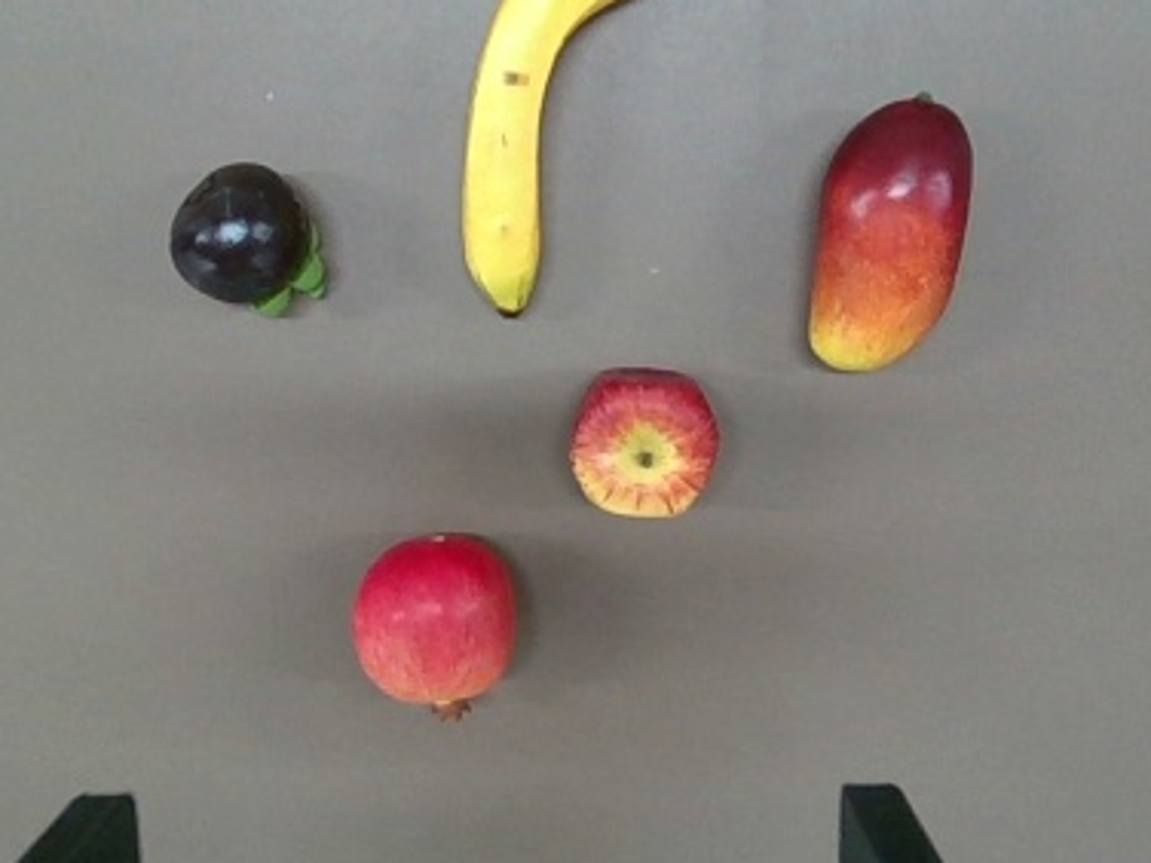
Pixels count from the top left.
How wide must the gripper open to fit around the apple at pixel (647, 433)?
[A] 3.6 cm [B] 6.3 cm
B
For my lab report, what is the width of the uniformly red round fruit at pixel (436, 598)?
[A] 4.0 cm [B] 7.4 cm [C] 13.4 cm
B
